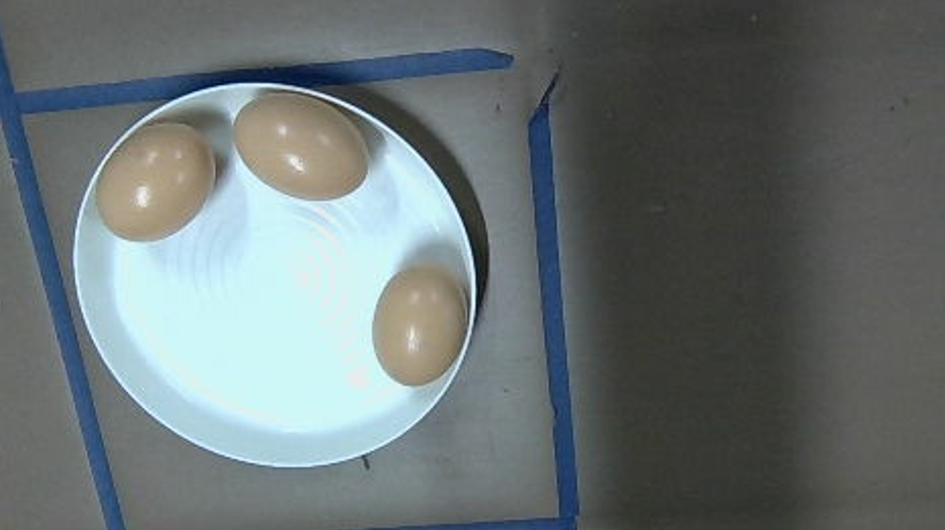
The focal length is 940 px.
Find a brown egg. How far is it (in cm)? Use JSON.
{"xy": [159, 179], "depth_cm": 39.3}
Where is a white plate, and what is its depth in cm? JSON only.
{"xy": [230, 323], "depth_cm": 44.5}
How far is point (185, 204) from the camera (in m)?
0.401
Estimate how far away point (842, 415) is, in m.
0.450
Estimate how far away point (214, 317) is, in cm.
44.5
